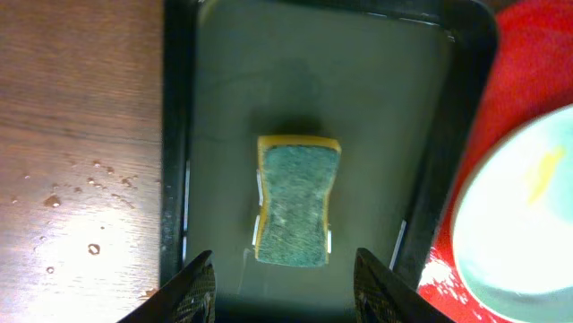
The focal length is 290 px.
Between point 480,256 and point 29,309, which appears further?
point 29,309

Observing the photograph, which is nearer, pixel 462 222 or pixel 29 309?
pixel 462 222

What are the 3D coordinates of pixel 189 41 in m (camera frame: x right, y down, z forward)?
(-0.065, -0.080, 0.192)

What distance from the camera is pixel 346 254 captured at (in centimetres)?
24.3

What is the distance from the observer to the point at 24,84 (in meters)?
0.21

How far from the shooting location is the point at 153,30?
0.20 m

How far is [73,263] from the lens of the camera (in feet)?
0.82

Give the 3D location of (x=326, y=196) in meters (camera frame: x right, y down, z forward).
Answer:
(0.028, 0.025, 0.208)

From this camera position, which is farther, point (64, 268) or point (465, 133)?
point (64, 268)

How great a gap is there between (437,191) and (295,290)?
14.3cm

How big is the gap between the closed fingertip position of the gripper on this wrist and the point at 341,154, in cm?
13.7

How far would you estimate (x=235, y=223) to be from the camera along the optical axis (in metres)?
0.24

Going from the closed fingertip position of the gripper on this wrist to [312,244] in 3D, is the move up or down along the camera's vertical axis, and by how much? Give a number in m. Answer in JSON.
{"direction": "down", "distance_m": 0.026}

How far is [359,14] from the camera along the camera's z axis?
7.57 inches

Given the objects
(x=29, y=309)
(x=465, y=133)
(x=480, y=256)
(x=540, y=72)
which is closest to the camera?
(x=465, y=133)

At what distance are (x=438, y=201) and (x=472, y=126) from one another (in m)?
0.06

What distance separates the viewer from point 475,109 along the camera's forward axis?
175mm

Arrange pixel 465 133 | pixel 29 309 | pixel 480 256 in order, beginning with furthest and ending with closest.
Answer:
pixel 29 309, pixel 480 256, pixel 465 133

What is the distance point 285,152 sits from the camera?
7.61 inches

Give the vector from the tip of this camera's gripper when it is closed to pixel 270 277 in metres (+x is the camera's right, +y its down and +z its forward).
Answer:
(-0.013, 0.066, 0.156)

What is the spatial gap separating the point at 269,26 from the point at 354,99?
7.7 cm

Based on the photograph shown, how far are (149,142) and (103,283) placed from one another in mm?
140

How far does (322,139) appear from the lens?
20.7cm

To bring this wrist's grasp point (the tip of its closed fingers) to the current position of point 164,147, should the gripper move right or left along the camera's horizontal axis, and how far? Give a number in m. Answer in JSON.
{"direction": "left", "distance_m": 0.077}

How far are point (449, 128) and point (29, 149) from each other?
0.31m

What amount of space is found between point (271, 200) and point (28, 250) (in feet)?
0.73

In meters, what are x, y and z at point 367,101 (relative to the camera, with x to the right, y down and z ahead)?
(0.058, -0.043, 0.209)
